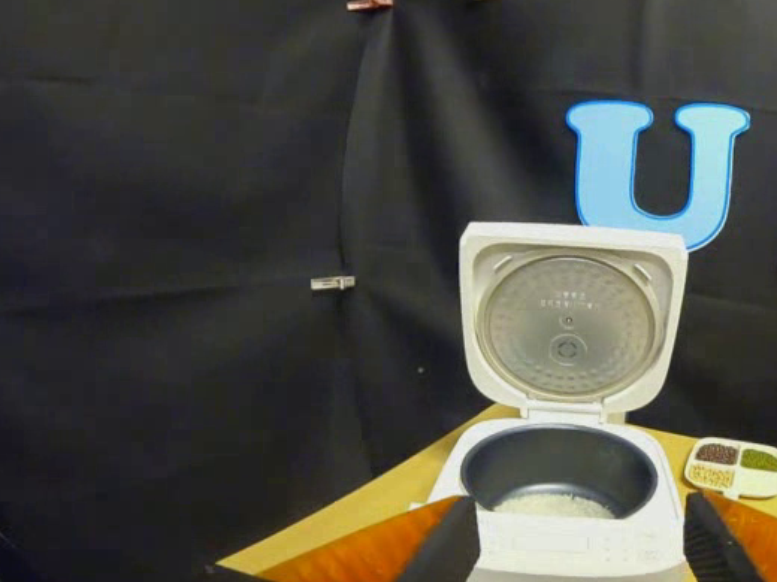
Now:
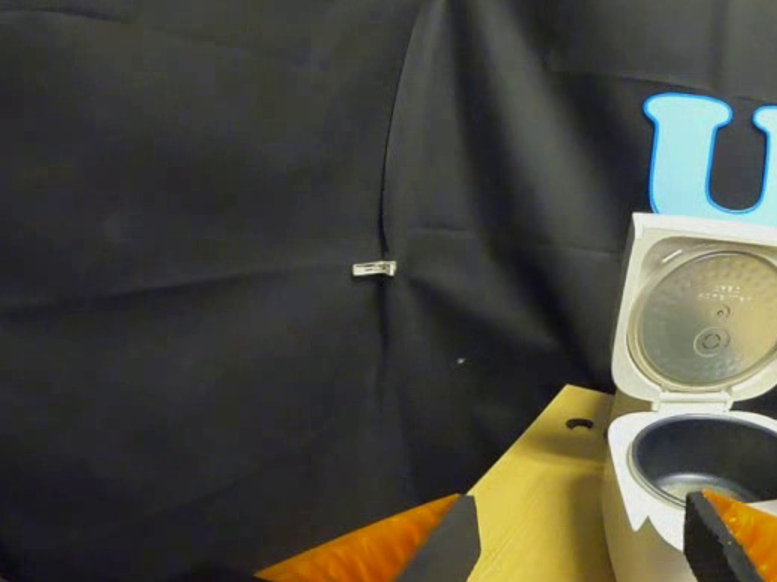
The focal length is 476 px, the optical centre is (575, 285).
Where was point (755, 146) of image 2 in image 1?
[679, 148]
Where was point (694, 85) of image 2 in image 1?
[616, 91]
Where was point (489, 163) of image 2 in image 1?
[430, 182]
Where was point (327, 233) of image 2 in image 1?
[290, 251]
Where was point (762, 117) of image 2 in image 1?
[685, 116]
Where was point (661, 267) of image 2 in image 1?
[493, 274]
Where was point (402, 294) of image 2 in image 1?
[361, 306]
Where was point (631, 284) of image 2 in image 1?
[467, 291]
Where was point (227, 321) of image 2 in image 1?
[196, 327]
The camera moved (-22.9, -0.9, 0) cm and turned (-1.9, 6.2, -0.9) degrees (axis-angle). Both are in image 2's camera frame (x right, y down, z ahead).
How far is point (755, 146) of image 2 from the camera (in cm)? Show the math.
Match in image 1: (679, 148)
Lens distortion: too large to triangulate
Estimated depth: about 79.3 cm
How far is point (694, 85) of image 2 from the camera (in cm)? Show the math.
Match in image 1: (616, 91)
Lens distortion: too large to triangulate
Estimated depth: about 79.3 cm
